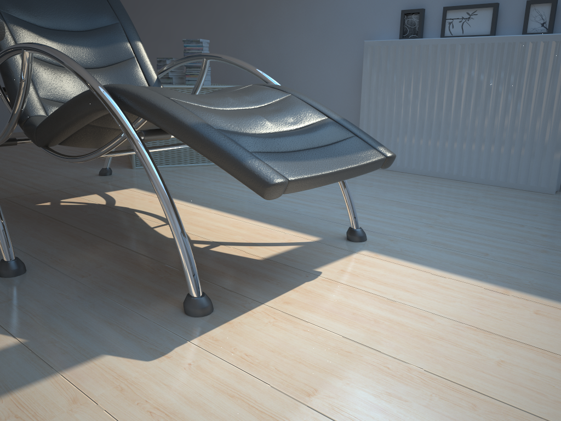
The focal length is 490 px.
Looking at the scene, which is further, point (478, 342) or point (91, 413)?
point (478, 342)

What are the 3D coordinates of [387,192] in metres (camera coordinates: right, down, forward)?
(0.56, -0.09, 2.53)

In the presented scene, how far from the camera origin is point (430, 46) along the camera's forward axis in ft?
9.19

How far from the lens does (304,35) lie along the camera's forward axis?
3493mm

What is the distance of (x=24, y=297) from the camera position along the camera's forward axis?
1.30m

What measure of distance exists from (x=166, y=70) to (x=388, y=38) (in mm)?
1521

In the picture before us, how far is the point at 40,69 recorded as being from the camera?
1908mm

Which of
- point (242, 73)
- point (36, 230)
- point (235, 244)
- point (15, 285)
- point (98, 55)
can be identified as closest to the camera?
point (15, 285)

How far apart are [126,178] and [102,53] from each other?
80 cm

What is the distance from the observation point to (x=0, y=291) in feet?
4.37

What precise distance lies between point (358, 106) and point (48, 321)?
103 inches

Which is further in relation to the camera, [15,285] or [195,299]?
[15,285]

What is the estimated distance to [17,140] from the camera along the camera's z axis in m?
2.03

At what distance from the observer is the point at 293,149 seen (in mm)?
1350

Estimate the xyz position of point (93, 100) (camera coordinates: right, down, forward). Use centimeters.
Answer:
(-54, -32, 141)

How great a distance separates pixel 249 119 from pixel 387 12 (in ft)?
6.69

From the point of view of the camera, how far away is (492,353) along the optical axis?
3.50ft

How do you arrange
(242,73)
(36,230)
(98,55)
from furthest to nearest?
(242,73) > (98,55) > (36,230)

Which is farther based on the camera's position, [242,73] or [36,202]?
[242,73]

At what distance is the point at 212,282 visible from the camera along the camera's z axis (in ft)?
4.62

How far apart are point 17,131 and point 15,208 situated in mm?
2728

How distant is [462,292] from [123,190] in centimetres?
176

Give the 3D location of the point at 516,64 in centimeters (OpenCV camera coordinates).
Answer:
(123, -76, 253)
